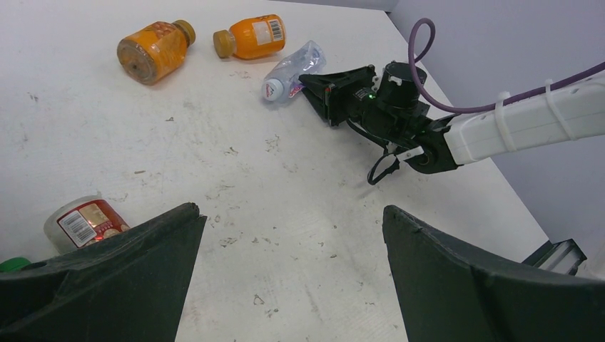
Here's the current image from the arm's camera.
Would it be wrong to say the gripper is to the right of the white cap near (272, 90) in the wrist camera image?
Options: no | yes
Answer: no
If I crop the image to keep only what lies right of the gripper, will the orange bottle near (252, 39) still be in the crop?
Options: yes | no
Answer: no
